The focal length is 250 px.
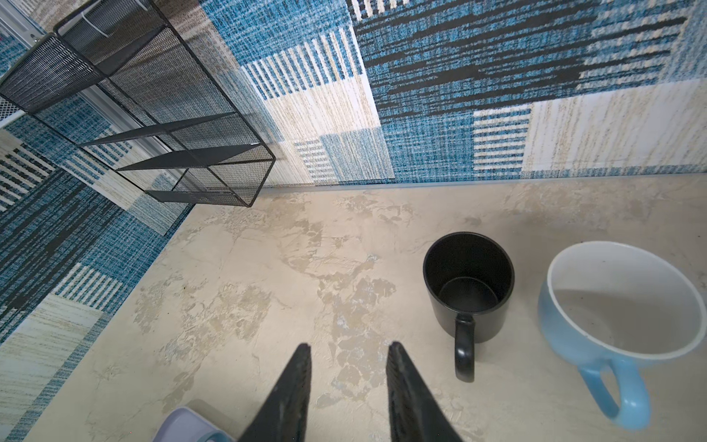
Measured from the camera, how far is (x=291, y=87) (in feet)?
1.400

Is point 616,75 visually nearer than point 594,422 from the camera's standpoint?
No

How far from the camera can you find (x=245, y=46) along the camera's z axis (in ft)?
1.296

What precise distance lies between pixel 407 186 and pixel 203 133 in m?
0.477

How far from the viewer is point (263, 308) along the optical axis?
1.406ft

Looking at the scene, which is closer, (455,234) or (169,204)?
(455,234)

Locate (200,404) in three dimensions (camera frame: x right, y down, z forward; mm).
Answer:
(-221, 258, 369)

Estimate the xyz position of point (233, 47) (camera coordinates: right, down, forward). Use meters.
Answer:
(-0.188, -0.258, 0.403)

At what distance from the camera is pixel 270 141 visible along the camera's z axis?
544mm

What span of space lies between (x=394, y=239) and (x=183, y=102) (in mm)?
518

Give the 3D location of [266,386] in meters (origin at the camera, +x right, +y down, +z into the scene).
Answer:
(-0.116, 0.219, 0.349)

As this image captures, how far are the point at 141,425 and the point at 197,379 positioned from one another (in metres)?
0.101

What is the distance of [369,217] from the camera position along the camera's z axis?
17.93 inches

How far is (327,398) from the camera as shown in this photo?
0.311m

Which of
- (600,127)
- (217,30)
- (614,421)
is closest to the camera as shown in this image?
(614,421)

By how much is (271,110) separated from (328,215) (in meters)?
0.218

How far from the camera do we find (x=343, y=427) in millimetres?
288

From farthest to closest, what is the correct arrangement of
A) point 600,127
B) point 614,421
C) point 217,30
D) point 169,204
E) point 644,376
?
1. point 169,204
2. point 217,30
3. point 600,127
4. point 644,376
5. point 614,421

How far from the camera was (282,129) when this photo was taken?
0.505m

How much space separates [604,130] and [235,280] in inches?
24.45

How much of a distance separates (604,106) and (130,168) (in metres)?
0.814

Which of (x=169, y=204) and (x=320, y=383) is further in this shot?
(x=169, y=204)

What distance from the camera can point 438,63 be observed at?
0.328 metres
